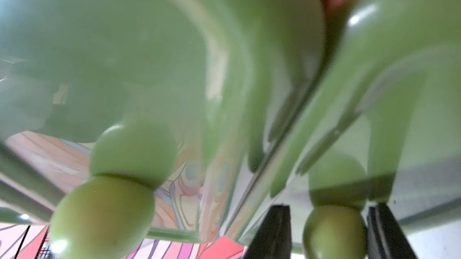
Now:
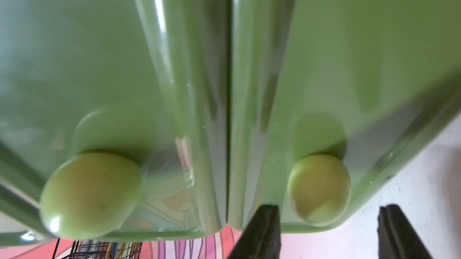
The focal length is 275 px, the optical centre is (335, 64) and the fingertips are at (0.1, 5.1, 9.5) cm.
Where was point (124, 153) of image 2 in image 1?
[141, 181]
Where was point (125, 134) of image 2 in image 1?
[145, 164]
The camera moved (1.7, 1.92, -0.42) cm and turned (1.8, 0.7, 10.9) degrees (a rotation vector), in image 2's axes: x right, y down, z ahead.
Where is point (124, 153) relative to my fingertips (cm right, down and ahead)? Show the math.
Same point in image 1: (141, 181)
Lens distortion: small
Corrected for the turn = (141, 181) rotated by (-1.8, -0.7, -10.9) degrees = (160, 228)
Disparity in y = 228 - 153 = 75 px
Pixels from centre = 228 - 64 = 164 px
Depth = (focal length · move down - pixels from centre · move ahead) / disparity = (275 · 1.92 - 164 · (-0.42)) / 75 = (528 - (-68.88)) / 75 = 596.88 / 75 = 8.0 cm
Right of the camera ≈ -6.1 cm
Down from the camera ≈ 2.4 cm
From the fingertips = (right, down, depth) - fingertips = (-6.1, 2.4, 8.0) - (0.1, 5.1, 9.5) = (-6.2, -2.7, -1.5) cm
Would the fingertips close on that exact spot? no
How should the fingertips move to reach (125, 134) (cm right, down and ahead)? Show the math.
Same point in image 1: (145, 164)
Lens distortion: small
Corrected for the turn = (145, 164) rotated by (-1.8, -0.7, -10.9) degrees = (161, 210)
Disparity in y = 210 - 134 = 76 px
Pixels from centre = 210 - 64 = 146 px
Depth = (focal length · move down - pixels from centre · move ahead) / disparity = (275 · 1.92 - 146 · (-0.42)) / 76 = (528 - (-61.32)) / 76 = 589.32 / 76 = 7.8 cm
Right of the camera ≈ -5.9 cm
Down from the camera ≈ 1.8 cm
From the fingertips = (right, down, depth) - fingertips = (-5.9, 1.8, 7.8) - (0.1, 5.1, 9.5) = (-6.0, -3.3, -1.7) cm
Would the fingertips close on that exact spot? no
